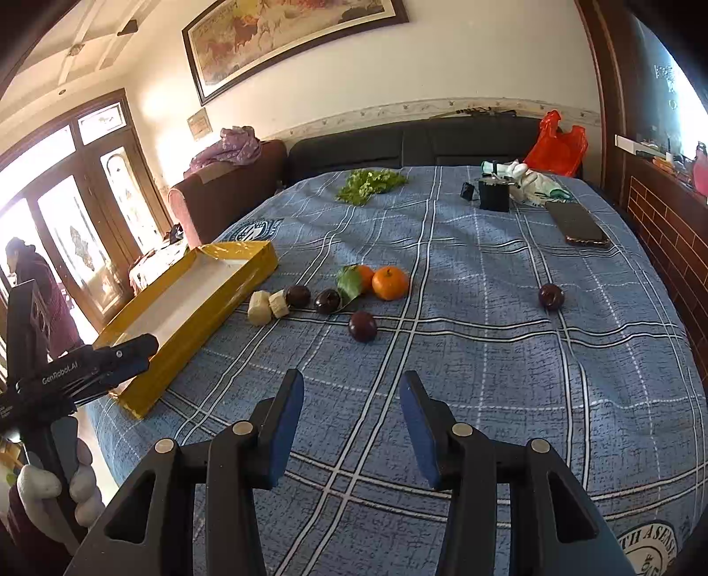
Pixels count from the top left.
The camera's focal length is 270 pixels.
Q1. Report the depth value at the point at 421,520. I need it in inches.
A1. around 4.8 in

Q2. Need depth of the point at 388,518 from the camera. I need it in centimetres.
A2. around 12.7 cm

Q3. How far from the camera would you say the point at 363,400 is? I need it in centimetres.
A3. around 20.4 cm

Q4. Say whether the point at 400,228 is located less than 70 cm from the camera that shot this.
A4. yes

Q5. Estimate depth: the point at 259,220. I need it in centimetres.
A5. around 60.9 cm

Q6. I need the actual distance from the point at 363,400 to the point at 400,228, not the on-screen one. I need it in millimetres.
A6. around 285 mm

